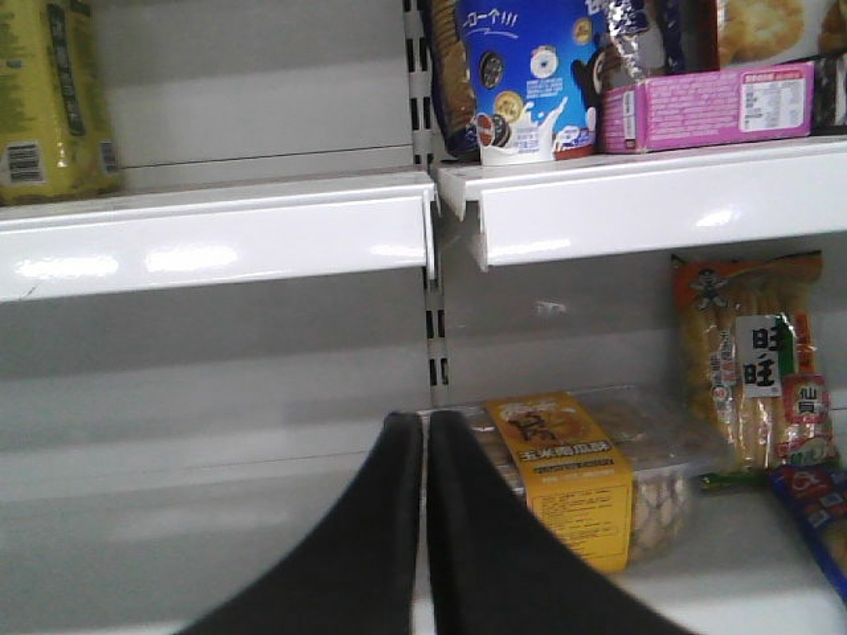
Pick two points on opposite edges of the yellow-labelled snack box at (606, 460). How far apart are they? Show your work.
True size ≈ 15.2 cm
Opposite edges: (526, 396), (684, 523)
Size in pixels = sqrt((684 - 526)^2 + (523 - 396)^2) = 203 px
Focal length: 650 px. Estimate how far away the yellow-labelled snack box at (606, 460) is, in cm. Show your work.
Depth = focal length * true size / size in pixels = 650 * 15.2 / 203 = 48.7 cm
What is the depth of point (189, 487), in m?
0.66
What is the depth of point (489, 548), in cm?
7.4
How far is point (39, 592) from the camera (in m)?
0.52
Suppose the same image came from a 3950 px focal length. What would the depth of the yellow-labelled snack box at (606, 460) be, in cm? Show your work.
Depth = focal length * true size / size in pixels = 3950 * 15.2 / 203 = 295.8 cm
